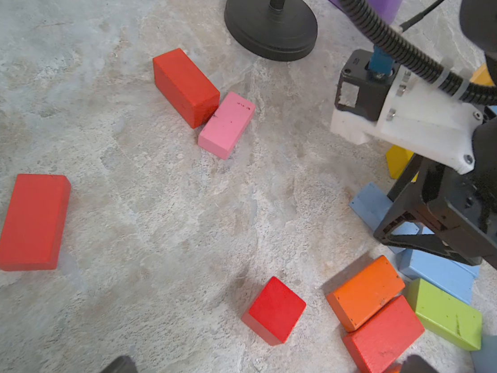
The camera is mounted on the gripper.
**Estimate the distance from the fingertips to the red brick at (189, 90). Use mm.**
211 mm

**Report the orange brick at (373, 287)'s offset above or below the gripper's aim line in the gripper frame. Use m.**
0.075 m down

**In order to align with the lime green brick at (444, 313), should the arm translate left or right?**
right

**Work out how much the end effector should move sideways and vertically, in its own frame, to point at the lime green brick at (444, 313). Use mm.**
135 mm to the right and 96 mm down

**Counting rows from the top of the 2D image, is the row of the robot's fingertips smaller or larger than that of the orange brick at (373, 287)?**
larger

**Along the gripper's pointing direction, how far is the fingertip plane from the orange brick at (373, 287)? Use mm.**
110 mm

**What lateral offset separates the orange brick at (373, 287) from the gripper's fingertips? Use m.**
0.077 m to the right

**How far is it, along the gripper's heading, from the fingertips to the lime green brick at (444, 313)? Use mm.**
106 mm

